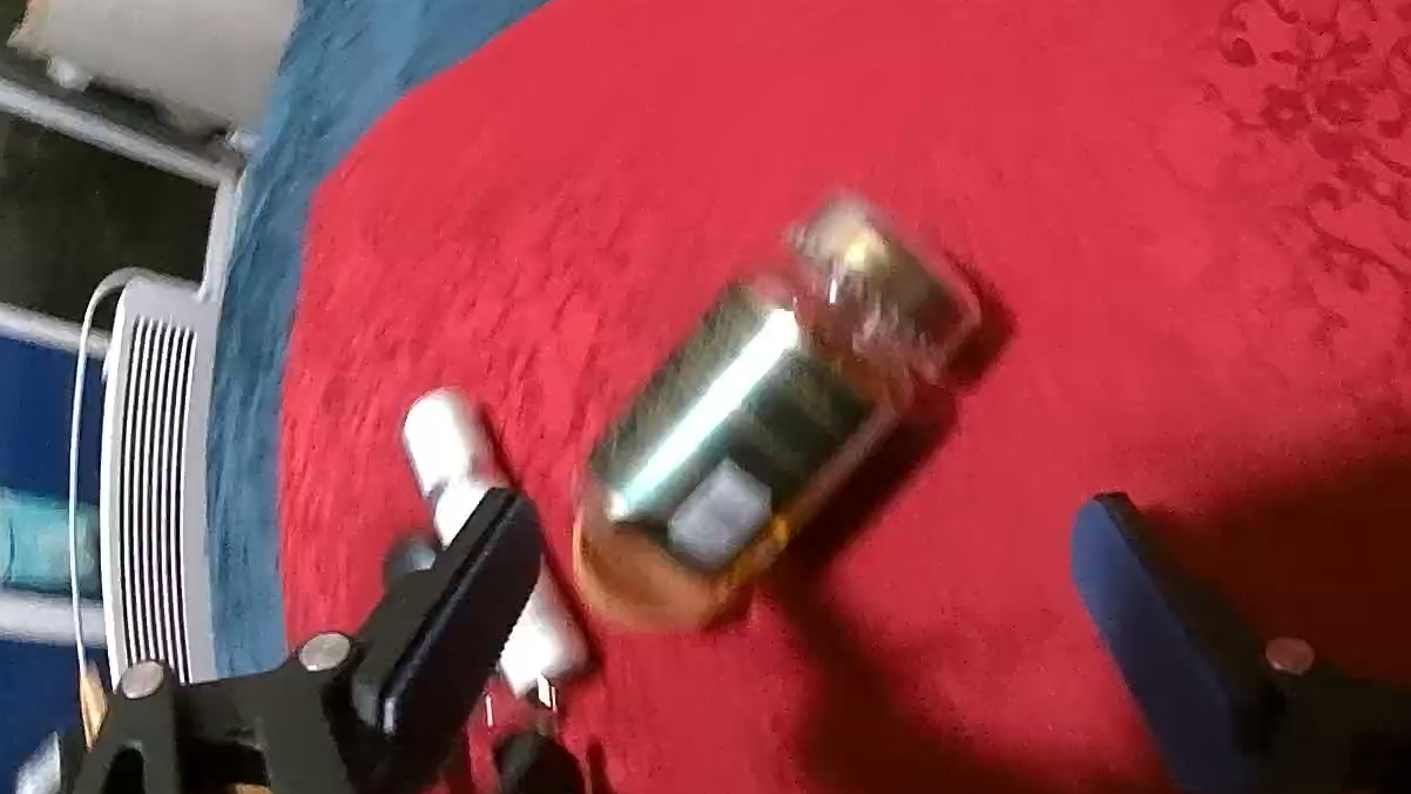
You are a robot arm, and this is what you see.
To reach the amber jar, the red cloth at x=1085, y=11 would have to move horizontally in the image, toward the left.
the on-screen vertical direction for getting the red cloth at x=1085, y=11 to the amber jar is down
